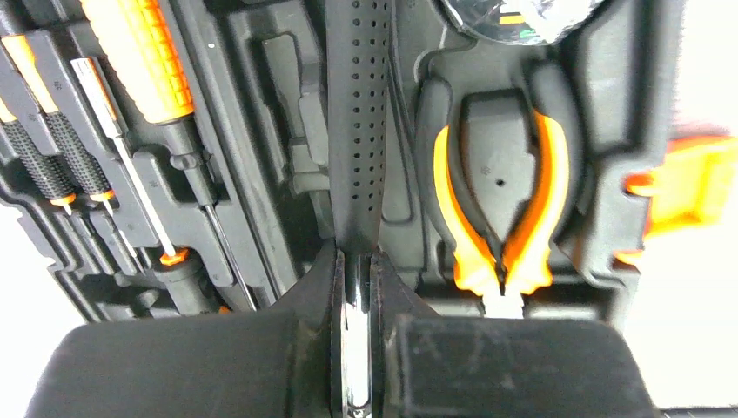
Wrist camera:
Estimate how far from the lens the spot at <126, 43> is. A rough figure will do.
Roughly 140 millimeters.
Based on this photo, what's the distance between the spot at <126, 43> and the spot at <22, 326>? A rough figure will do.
Roughly 343 millimeters.
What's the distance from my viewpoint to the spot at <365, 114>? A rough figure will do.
Roughly 111 millimeters.
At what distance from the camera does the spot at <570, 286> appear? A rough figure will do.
Roughly 156 millimeters.
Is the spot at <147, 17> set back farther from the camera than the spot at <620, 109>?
Yes.
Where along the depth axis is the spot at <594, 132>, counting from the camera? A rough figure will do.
Roughly 120 millimeters.
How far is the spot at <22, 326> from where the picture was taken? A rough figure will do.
Roughly 338 millimeters.
